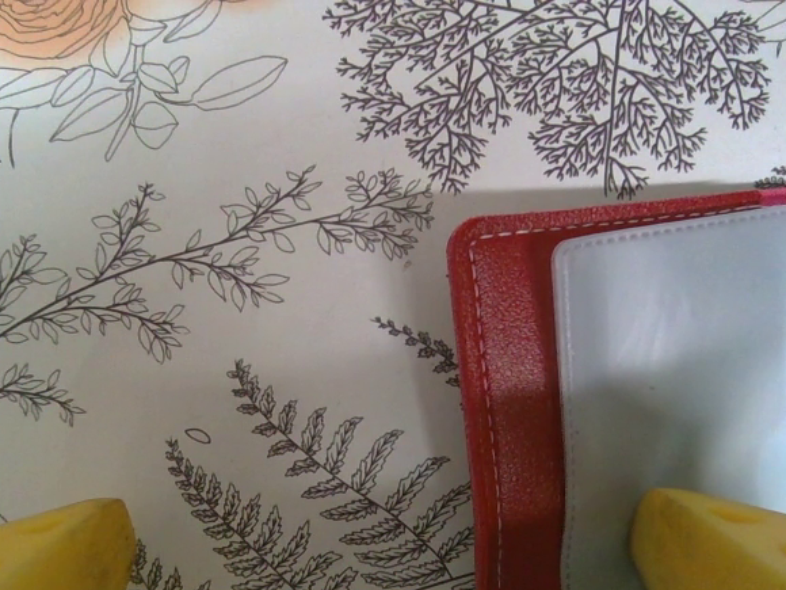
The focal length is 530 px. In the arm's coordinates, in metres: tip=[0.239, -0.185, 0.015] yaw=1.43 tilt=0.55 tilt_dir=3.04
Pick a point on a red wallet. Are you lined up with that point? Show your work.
Red wallet: pixel (498, 254)
Going straight down, the gripper lands at: (385, 512)
Error right in the picture ≈ 0.020 m
Error up in the picture ≈ 0.045 m
Picture right, in the arm's axes = (cos(yaw), sin(yaw)) = (cos(1.43), sin(1.43)) = (0.140, 0.990)
Picture up, in the arm's axes = (-sin(yaw), cos(yaw)) = (-0.990, 0.140)
Move = error right * picture right + error up * picture up = 0.020 * (0.140, 0.990) + 0.045 * (-0.990, 0.140) = (-0.042, 0.026) m
Goal = tip + move = (0.239, -0.185) + (-0.042, 0.026) = (0.197, -0.159) m
Length of the move = sqrt((-0.042)^2 + 0.026^2) = 0.049 m
Lined up (within 0.02 m)? 0.049 >= 0.02, so no
